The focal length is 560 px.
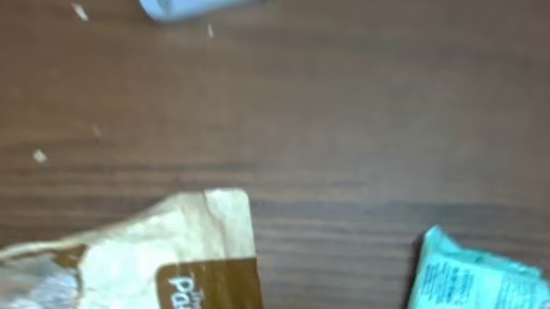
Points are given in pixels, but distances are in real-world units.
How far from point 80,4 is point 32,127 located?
9.4 centimetres

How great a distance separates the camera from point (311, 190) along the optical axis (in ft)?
1.170

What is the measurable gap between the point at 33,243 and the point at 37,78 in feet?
0.394

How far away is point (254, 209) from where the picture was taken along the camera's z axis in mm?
355

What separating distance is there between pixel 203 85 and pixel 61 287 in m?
0.158

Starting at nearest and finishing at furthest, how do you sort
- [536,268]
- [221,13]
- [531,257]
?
[536,268], [531,257], [221,13]

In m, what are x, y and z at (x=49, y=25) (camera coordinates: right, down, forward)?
(-0.160, -0.091, 0.394)

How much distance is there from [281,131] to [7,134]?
0.188m

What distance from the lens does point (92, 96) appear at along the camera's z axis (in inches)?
14.91

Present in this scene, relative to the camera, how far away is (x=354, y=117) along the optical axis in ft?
1.204

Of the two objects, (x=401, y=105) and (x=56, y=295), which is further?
(x=401, y=105)

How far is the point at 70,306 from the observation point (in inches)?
12.50

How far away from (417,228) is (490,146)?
0.222 feet

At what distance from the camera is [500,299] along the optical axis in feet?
1.002

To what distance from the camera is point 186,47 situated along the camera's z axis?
0.384m

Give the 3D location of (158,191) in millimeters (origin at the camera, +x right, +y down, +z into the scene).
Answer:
(-76, 24, 360)

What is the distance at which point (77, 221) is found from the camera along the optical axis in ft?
1.175

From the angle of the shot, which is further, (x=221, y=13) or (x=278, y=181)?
(x=221, y=13)

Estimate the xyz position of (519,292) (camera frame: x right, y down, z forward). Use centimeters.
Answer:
(12.9, 7.4, 30.5)

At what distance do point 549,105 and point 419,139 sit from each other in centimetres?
8.1

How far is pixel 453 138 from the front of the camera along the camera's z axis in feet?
1.184

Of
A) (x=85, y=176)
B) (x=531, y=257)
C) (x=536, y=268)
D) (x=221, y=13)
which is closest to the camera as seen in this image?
(x=536, y=268)
